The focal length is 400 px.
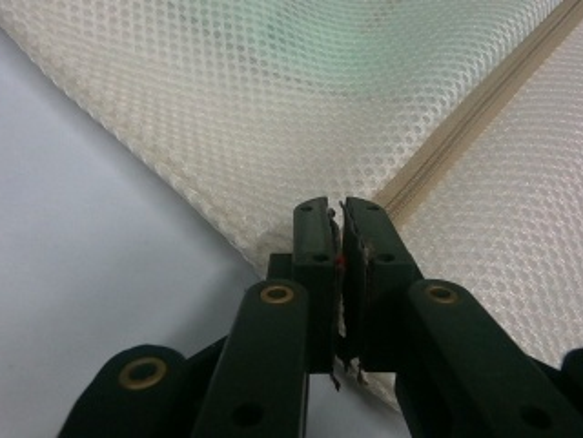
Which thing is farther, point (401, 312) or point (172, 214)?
point (172, 214)

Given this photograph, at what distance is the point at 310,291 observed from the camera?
76mm

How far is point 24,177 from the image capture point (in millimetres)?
121

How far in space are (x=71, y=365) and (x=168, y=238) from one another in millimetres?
41

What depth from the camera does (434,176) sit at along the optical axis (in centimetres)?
13.0

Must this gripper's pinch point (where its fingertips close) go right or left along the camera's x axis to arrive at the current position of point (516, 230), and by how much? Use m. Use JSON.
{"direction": "right", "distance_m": 0.058}

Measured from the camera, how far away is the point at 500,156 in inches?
5.60

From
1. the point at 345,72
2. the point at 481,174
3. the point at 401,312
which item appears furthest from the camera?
the point at 345,72

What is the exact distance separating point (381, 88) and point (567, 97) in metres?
0.09

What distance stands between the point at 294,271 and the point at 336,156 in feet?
0.20

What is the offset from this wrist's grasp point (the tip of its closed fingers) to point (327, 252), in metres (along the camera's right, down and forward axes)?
(-0.005, -0.001, -0.034)

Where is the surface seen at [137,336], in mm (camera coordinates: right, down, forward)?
(-40, 31, 104)

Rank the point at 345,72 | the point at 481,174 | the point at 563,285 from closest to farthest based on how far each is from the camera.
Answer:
the point at 563,285
the point at 481,174
the point at 345,72

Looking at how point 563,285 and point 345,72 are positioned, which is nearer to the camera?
point 563,285

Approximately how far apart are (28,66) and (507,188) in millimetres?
172

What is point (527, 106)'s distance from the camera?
0.530 ft

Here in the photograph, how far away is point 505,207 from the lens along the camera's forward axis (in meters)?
0.13

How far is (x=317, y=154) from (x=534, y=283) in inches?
2.94

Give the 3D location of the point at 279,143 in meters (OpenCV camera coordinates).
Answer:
(-0.004, -0.026, 0.135)

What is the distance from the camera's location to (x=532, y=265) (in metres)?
0.12

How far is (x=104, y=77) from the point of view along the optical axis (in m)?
0.14

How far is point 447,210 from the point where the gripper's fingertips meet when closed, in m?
0.04

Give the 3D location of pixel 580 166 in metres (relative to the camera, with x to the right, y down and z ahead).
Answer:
(0.112, -0.020, 0.150)

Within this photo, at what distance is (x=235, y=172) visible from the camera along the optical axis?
0.401 feet

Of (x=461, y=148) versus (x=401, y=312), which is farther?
(x=461, y=148)

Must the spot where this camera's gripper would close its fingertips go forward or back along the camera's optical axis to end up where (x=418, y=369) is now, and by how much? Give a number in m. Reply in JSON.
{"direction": "back", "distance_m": 0.047}

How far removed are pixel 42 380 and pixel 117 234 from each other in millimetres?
41
